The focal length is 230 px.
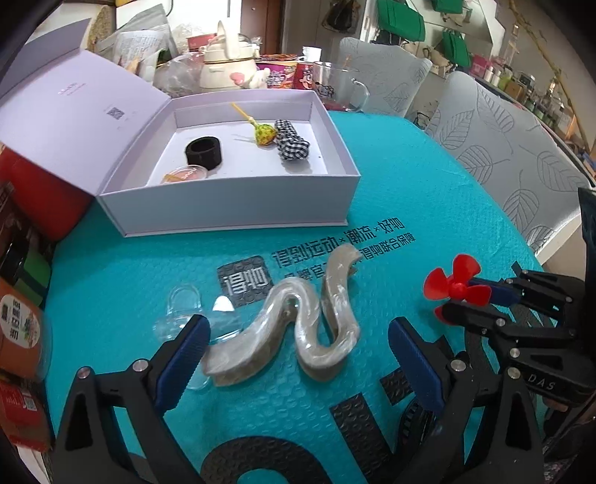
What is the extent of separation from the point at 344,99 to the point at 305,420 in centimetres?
45.8

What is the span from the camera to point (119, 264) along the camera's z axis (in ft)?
0.542

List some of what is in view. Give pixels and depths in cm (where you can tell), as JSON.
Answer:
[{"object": "black ring", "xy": [203, 151]}, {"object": "open lavender box", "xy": [238, 209], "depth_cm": 17.8}, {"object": "red container", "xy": [40, 194]}, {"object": "lollipop", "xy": [265, 132], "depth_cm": 25.3}, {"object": "small round case", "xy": [184, 174], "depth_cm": 21.3}, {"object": "checked hair tie", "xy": [292, 145]}]

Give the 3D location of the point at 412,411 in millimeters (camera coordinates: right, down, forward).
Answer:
(76, 104, 108)

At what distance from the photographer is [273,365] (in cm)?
13.5

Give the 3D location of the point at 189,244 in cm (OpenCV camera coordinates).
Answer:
(-9.3, -0.6, 18.5)

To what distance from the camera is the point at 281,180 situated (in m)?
0.159

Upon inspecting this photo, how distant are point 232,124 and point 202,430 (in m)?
0.369

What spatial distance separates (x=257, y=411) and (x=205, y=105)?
0.375m

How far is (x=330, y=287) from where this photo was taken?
0.443ft

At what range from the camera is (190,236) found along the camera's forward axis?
0.189 meters

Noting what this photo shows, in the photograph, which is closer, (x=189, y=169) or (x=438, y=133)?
(x=189, y=169)

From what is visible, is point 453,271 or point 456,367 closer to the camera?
point 456,367

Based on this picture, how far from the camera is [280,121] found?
267 millimetres

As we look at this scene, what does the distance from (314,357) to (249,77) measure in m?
0.368

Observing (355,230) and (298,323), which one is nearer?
(298,323)

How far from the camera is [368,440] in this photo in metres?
0.107

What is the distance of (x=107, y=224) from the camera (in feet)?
0.621
